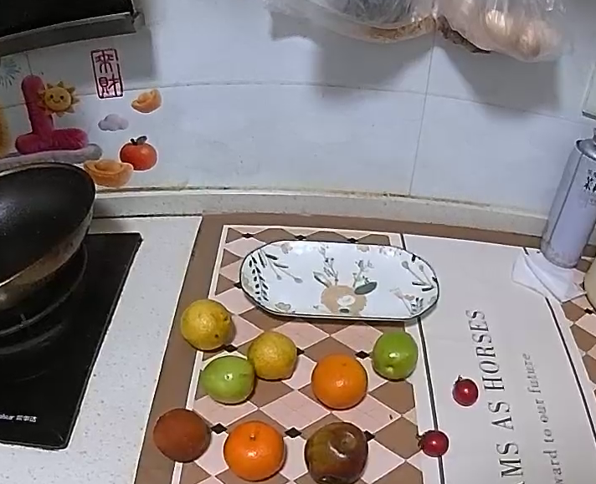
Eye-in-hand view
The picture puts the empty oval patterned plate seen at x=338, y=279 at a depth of 74.0 cm.
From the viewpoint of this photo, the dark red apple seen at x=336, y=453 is 46.7 cm away.
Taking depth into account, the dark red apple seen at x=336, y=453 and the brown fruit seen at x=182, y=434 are 16.1 cm apart.
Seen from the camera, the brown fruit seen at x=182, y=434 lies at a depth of 48.8 cm.
